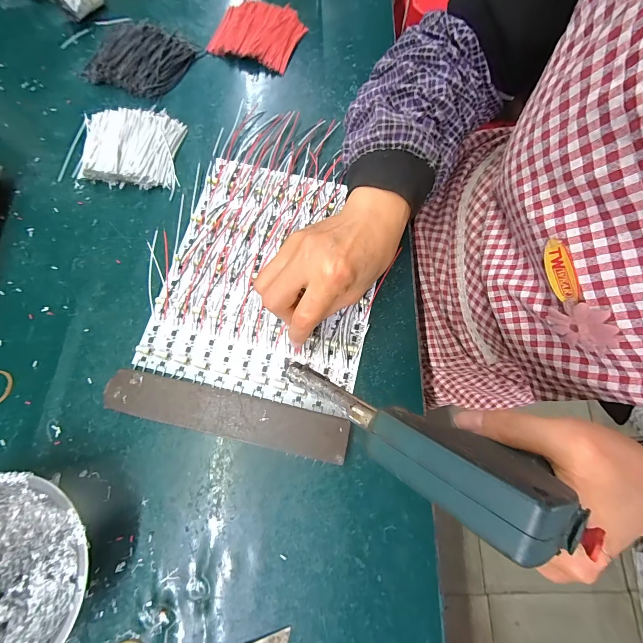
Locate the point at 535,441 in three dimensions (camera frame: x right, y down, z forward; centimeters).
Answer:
(11.5, 6.4, 16.2)

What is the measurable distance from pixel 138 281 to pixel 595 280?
14.27 inches

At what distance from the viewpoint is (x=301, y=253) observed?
0.210 m

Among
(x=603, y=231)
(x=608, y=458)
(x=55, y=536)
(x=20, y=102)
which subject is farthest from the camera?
(x=20, y=102)

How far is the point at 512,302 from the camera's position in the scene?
0.255 meters

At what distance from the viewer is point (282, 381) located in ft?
0.870

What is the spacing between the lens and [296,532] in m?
0.237

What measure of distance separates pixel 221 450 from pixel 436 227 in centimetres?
32.2

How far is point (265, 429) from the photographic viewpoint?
0.791 feet

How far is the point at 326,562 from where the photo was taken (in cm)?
23.2

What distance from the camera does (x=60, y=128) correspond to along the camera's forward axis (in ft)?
1.147

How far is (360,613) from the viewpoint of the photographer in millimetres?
225

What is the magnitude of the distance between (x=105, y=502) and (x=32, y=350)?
0.499ft

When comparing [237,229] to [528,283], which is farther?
[237,229]

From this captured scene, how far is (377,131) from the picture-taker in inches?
9.55

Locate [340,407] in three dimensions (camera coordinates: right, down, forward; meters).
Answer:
(0.012, 0.053, 0.185)

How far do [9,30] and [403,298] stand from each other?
2.062 ft

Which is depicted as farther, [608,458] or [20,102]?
[20,102]

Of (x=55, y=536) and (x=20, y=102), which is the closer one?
(x=55, y=536)

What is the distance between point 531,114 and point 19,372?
1.493ft

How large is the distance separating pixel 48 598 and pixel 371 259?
0.339 metres

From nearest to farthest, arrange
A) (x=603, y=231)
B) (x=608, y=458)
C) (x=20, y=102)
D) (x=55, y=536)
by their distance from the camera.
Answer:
1. (x=608, y=458)
2. (x=603, y=231)
3. (x=55, y=536)
4. (x=20, y=102)

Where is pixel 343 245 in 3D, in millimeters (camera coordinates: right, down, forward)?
(16, -53, 212)
